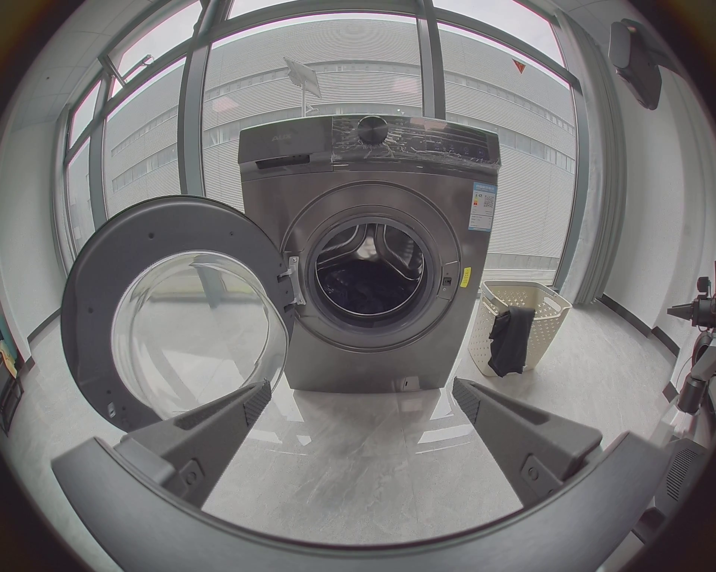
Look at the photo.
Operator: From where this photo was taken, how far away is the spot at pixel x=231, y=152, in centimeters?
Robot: 92.7
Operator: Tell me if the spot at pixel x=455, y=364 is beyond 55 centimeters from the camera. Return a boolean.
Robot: true
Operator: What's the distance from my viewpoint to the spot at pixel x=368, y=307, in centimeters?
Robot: 62.2
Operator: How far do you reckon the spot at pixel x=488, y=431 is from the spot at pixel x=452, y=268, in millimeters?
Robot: 440
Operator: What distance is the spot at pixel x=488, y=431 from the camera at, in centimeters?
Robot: 6.0
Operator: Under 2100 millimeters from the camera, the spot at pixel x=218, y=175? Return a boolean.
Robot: true
